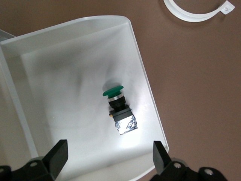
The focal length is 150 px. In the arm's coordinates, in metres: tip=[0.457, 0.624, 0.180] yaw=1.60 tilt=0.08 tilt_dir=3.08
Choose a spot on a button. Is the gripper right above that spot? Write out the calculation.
Button: pixel (118, 107)
Going straight down, the gripper lands at: (114, 124)
Offset right in the image ≈ 0.008 m
Offset up in the image ≈ 0.029 m
Image right, in the arm's axes = (cos(yaw), sin(yaw)) = (cos(1.60), sin(1.60)) = (-0.029, 1.000)
Image up, in the arm's axes = (-sin(yaw), cos(yaw)) = (-1.000, -0.029)
Move = offset right · image right + offset up · image up = 0.008 · (-0.029, 1.000) + 0.029 · (-1.000, -0.029) = (-0.029, 0.007) m
Goal = tip + move = (0.457, 0.624) + (-0.029, 0.007) = (0.428, 0.631) m
Length of the move = √((-0.029)² + 0.007²) = 0.030 m
Lined up (within 0.02 m)? 0.030 ≥ 0.02, so no
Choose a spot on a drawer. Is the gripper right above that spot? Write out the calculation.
Drawer: pixel (56, 75)
Going straight down, the gripper lands at: (114, 124)
Offset right in the image ≈ -0.106 m
Offset up in the image ≈ 0.087 m
Image right, in the arm's axes = (cos(yaw), sin(yaw)) = (cos(1.60), sin(1.60)) = (-0.029, 1.000)
Image up, in the arm's axes = (-sin(yaw), cos(yaw)) = (-1.000, -0.029)
Move = offset right · image right + offset up · image up = -0.106 · (-0.029, 1.000) + 0.087 · (-1.000, -0.029) = (-0.084, -0.109) m
Goal = tip + move = (0.457, 0.624) + (-0.084, -0.109) = (0.373, 0.515) m
Length of the move = √((-0.084)² + (-0.109)²) = 0.138 m
Lined up (within 0.02 m)? 0.138 ≥ 0.02, so no
